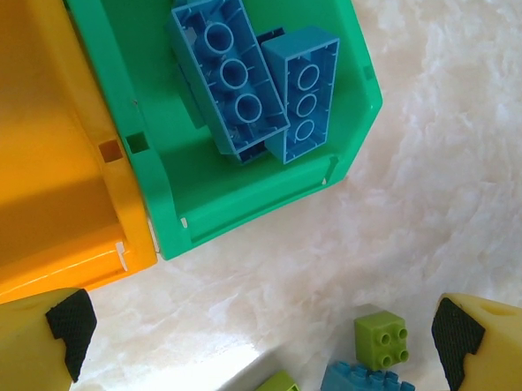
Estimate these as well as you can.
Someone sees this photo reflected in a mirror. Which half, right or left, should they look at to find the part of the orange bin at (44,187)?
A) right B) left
A)
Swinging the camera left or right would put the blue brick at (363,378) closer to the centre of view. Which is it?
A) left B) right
B)
